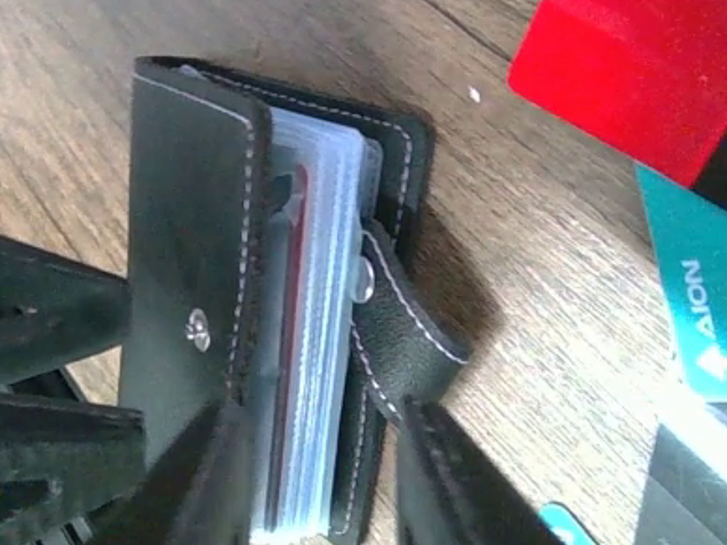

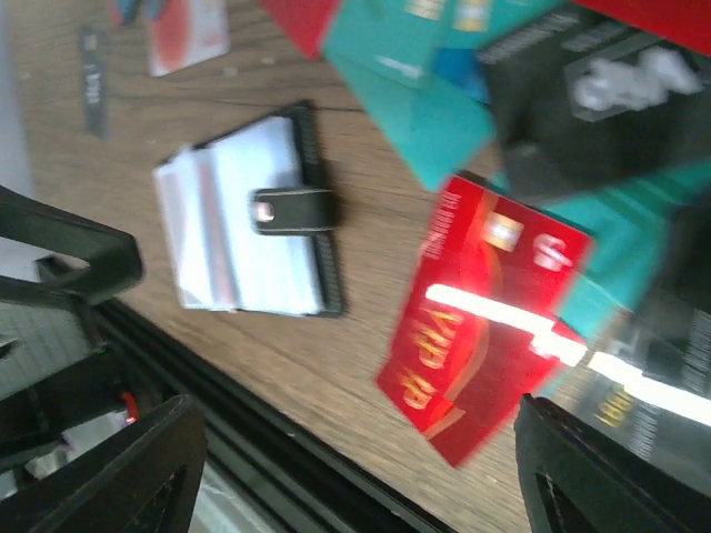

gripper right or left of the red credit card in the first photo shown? Left.
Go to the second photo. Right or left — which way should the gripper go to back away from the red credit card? Left.
